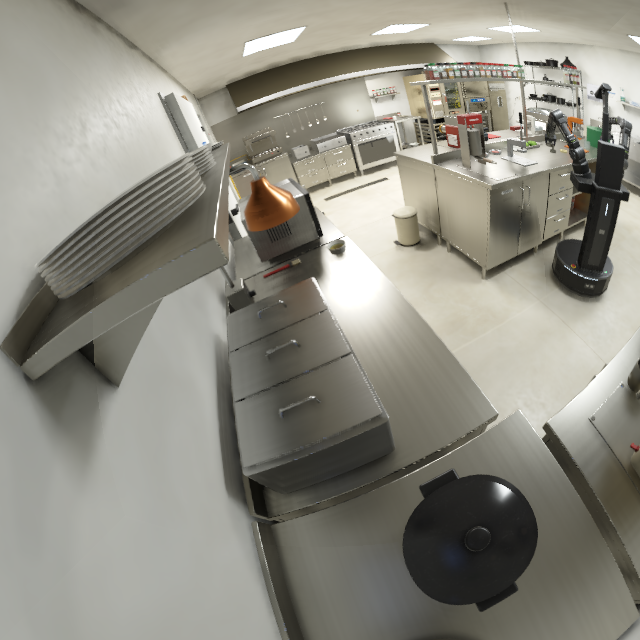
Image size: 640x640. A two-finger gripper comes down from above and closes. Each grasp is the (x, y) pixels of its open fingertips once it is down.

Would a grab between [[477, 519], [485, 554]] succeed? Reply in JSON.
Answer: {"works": true}

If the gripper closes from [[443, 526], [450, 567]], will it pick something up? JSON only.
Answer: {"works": false, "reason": "misses"}

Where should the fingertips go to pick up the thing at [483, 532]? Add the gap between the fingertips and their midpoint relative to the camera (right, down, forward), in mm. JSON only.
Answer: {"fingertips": [[474, 521], [475, 556]], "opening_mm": 61, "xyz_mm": [247, 349, 320]}

